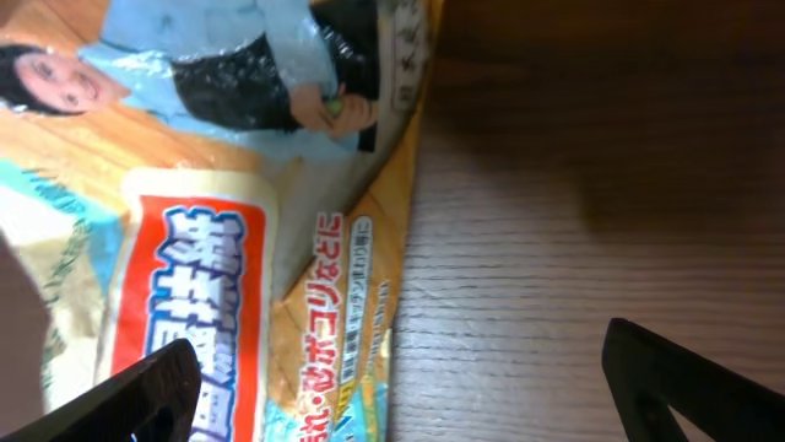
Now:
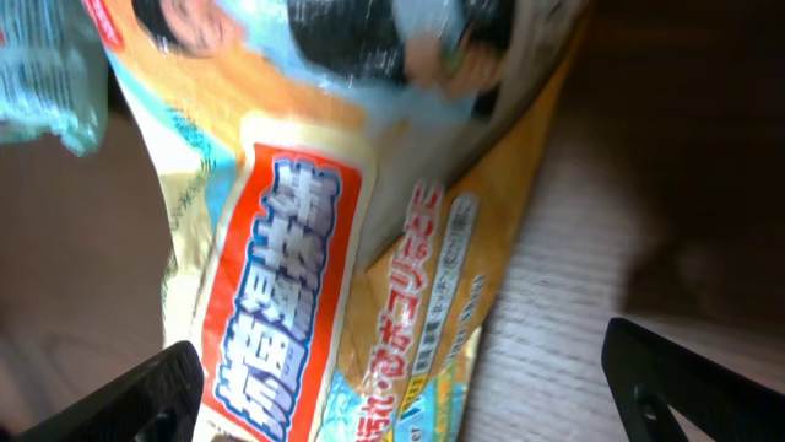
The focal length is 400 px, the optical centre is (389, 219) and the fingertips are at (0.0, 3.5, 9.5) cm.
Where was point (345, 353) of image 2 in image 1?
[275, 382]
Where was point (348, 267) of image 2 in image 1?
[265, 299]
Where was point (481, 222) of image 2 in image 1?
[378, 236]
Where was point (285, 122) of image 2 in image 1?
[174, 171]
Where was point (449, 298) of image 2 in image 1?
[363, 307]
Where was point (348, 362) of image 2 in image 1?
[279, 389]
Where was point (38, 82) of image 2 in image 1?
out of view
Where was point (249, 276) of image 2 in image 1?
[155, 333]
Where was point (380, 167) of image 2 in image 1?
[281, 202]
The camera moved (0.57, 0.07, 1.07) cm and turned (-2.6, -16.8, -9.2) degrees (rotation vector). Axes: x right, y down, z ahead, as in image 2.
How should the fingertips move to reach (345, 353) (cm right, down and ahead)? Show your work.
Same point in image 1: (275, 382)
Lens distortion: small, but the parallax is too slight for a reliable depth
Depth ≈ 9.2 cm
Right of the camera = (x - centre x) · depth / focal length = (345 - 389) · 9.2 / 400 = -1.0 cm
Down from the camera = (y - centre y) · depth / focal length = (353 - 219) · 9.2 / 400 = 3.1 cm
From the fingertips = (right, down, depth) - fingertips = (-1.0, 3.1, 9.2) - (0.0, 3.5, 9.5) = (-1.0, -0.4, -0.3) cm
Between the fingers? yes
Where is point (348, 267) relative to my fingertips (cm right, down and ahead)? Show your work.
Same point in image 1: (265, 299)
Lens distortion: small
Without the rotation = (265, 299) rotated by (2.6, 16.8, 9.2) degrees = (377, 266)
Shift in x = 377 - 348 = 29 px
Pixels from centre = 377 - 389 = -12 px
Depth = (focal length · move right - pixels from centre · move ahead) / shift = (400 · 0.57 - (-12) · 1.07) / 29 = (228 - (-12.84)) / 29 = 240.84 / 29 = 8.3 cm
Right of the camera = (x - centre x) · depth / focal length = (348 - 389) · 8.3 / 400 = -0.9 cm
Down from the camera = (y - centre y) · depth / focal length = (267 - 219) · 8.3 / 400 = 1.0 cm
From the fingertips = (right, down, depth) - fingertips = (-0.9, 1.0, 8.3) - (0.0, 3.5, 9.5) = (-0.9, -2.5, -1.2) cm
Between the fingers? no
